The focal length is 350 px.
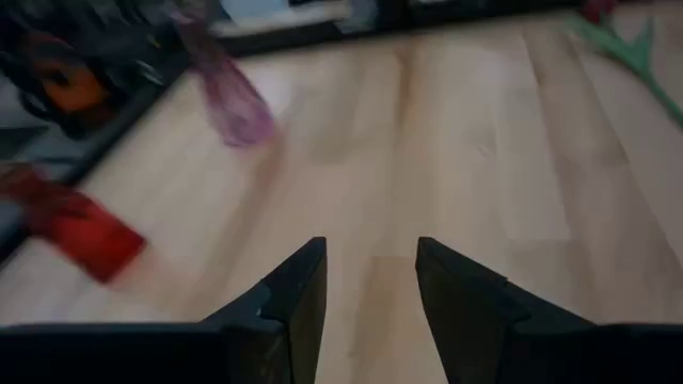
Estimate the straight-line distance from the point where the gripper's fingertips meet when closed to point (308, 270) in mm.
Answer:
35

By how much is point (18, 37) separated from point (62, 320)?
3559 mm

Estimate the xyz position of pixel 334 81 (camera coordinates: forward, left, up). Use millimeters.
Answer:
(460, 12, 151)

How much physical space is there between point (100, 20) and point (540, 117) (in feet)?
12.506

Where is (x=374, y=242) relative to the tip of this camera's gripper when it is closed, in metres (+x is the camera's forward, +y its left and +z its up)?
(0.159, -0.013, -0.018)

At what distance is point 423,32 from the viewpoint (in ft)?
1.634

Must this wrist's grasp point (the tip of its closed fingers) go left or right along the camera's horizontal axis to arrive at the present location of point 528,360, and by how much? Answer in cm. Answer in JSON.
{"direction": "right", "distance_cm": 1.9}

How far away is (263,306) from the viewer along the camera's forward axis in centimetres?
6.2

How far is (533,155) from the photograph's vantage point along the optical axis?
0.291 meters

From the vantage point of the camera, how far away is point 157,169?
419 mm

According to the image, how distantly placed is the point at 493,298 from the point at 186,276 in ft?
0.920

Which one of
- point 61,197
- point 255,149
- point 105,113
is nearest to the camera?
point 61,197

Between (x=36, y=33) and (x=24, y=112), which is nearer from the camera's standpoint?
(x=36, y=33)

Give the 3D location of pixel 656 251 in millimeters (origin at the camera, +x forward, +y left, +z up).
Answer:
(213, -195, -35)

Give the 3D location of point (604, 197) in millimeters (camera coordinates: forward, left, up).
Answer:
(247, -188, -2)

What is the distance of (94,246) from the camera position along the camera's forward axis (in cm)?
30.0

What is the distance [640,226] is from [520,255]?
0.262ft

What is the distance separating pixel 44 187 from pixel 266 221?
17.3 cm

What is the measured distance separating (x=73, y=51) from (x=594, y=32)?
2871mm

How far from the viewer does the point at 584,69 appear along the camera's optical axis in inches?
13.88

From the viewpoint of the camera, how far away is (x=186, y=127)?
47.3cm

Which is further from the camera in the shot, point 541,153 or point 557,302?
point 541,153

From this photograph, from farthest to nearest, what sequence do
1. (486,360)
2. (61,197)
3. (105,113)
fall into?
(105,113)
(61,197)
(486,360)

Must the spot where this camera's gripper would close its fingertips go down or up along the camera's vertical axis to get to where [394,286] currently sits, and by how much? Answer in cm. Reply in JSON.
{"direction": "down", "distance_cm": 4.4}

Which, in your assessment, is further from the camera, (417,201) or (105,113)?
(105,113)

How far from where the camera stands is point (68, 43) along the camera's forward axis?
234.6 centimetres

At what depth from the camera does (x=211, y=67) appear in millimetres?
353
